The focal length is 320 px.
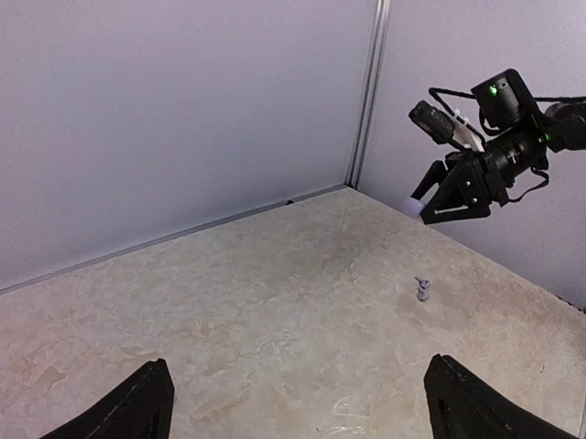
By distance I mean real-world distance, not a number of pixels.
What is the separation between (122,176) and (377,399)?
49.7 centimetres

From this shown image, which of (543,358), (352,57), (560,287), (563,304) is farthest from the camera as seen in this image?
(352,57)

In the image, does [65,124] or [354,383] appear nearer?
[354,383]

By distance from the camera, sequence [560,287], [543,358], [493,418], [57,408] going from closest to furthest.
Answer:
[493,418], [57,408], [543,358], [560,287]

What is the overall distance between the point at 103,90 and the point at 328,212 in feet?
1.693

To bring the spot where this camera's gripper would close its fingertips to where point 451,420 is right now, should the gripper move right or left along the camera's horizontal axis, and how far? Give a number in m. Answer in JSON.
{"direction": "right", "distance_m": 0.047}

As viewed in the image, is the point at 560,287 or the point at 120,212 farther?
the point at 560,287

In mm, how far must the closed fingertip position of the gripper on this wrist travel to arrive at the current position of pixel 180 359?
301

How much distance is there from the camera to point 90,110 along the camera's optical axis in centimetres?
39.9

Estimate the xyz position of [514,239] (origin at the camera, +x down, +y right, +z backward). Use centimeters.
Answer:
(4.4, 51.4, -63.6)

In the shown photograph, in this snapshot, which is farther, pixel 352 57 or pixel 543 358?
pixel 352 57

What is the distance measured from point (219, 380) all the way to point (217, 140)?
1.392 feet

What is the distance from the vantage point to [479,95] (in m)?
0.331

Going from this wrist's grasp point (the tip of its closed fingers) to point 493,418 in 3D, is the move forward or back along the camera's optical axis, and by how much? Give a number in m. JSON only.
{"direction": "back", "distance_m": 0.036}

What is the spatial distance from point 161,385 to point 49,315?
1.299 feet

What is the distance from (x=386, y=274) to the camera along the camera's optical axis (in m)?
0.538

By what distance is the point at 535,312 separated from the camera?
1.544 feet

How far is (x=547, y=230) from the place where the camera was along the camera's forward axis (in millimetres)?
570

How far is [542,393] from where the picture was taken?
0.311 meters

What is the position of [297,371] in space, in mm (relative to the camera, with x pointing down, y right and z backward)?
(177, 4, -350)

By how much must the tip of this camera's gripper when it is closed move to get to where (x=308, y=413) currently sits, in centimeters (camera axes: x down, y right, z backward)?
(15.4, 1.4, -20.6)

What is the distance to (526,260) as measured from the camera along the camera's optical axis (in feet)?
2.038

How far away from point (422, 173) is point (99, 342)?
2.562 feet

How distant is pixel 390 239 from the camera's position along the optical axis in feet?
2.132

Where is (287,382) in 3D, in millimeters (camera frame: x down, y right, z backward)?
(184, -8, -334)

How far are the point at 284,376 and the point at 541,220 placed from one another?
2.088 ft

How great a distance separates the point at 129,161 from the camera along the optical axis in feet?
1.578
